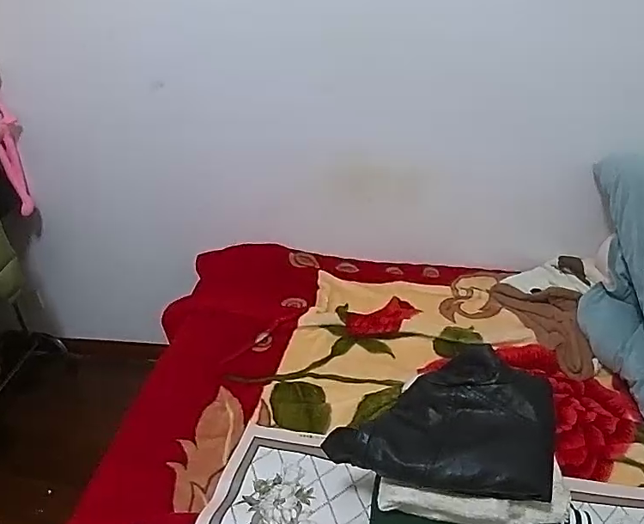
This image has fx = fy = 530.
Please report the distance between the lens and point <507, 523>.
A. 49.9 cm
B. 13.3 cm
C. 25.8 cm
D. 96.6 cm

A

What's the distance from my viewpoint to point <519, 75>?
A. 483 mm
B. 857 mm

B

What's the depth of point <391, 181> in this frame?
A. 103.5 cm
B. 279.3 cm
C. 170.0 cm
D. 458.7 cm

A

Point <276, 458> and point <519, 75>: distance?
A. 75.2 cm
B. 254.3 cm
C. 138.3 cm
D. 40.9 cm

A

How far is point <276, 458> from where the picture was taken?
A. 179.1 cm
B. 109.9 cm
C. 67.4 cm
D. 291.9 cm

C

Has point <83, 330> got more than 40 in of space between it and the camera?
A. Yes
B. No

A

